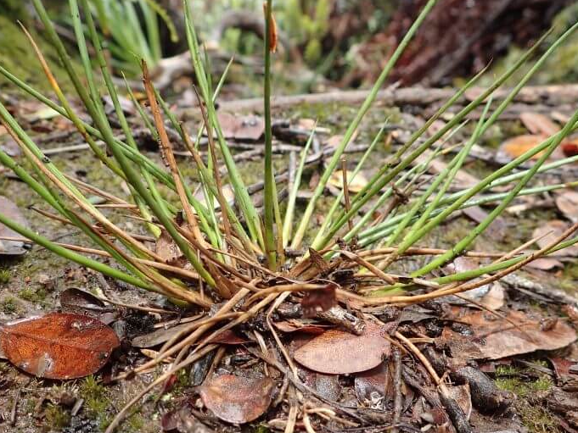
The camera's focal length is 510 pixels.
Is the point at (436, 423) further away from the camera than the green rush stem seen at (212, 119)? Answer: no
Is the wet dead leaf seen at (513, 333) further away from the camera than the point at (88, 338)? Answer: yes
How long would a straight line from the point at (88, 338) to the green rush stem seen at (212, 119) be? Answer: 4.3 inches
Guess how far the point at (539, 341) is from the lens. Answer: 9.1 inches
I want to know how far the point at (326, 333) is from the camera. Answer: 8.2 inches
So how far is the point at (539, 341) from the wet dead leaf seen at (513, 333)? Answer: 0.5 inches
